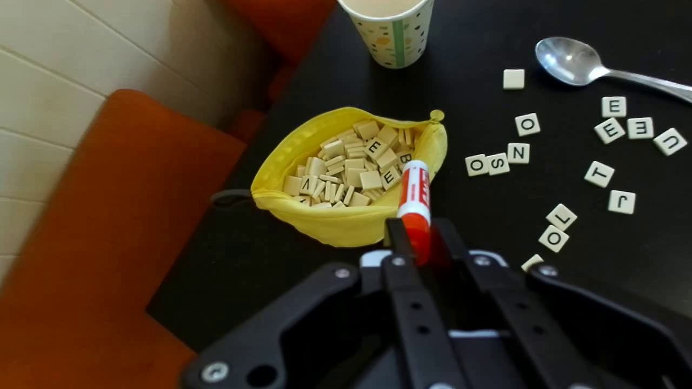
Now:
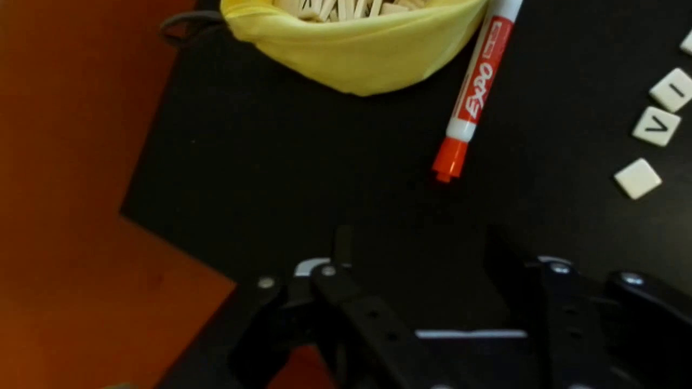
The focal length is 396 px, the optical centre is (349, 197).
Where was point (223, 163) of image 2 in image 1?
[231, 281]
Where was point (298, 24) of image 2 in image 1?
[297, 205]
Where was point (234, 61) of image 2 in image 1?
[252, 211]
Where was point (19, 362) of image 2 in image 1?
out of view
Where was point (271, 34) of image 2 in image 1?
[280, 209]
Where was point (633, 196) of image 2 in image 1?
hidden
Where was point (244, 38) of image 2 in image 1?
[263, 208]
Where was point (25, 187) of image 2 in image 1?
[67, 278]
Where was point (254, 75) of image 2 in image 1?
[264, 222]
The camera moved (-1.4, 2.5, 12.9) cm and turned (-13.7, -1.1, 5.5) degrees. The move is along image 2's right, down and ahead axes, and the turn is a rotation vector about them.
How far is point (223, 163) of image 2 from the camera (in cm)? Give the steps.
In image 1: (231, 281)
Lens distortion: small
With the camera's turn undone = (231, 281) rotated by (13.7, 1.1, -5.5) degrees = (246, 195)
Parallax in y = 195 - 163 = 32 px
Pixels from centre = 195 - 197 = -2 px
Depth = (focal length * move down - pixels from centre * move ahead) / parallax = (396 * 2.5 - (-2) * 12.9) / 32 = (990 - (-25.8)) / 32 = 1015.8 / 32 = 31.7 cm
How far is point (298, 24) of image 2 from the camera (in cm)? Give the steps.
In image 1: (297, 205)
Lens distortion: small
With the camera's turn undone = (297, 205) rotated by (13.7, 1.1, -5.5) degrees = (300, 114)
Parallax in y = 114 - 24 = 90 px
Pixels from centre = 114 - 197 = -83 px
Depth = (focal length * move down - pixels from centre * move ahead) / parallax = (396 * 2.5 - (-83) * 12.9) / 90 = (990 - (-1070.7)) / 90 = 2060.7 / 90 = 22.9 cm
